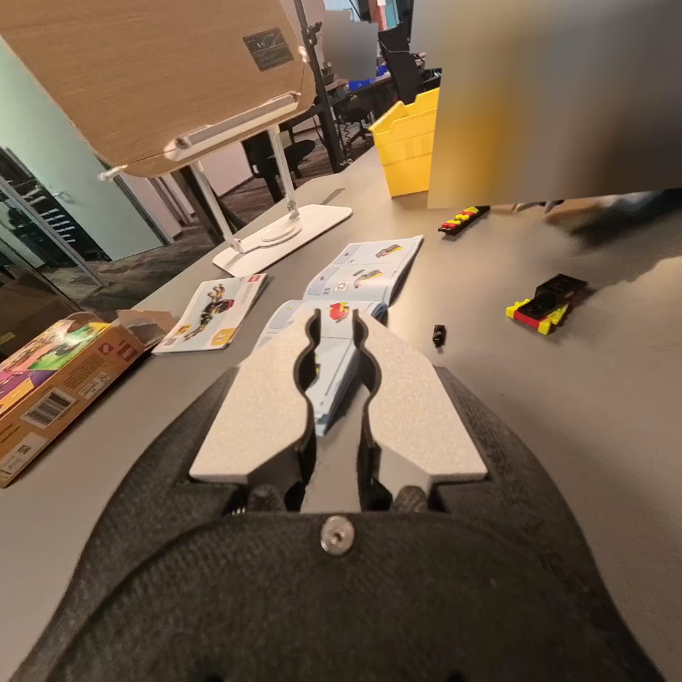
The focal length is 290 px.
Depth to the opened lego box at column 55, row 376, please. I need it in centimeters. Roughly 27 cm
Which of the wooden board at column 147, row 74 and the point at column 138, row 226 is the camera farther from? The point at column 138, row 226
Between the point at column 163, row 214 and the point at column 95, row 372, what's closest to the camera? The point at column 95, row 372
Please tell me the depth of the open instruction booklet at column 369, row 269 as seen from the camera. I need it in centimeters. Roughly 31 cm
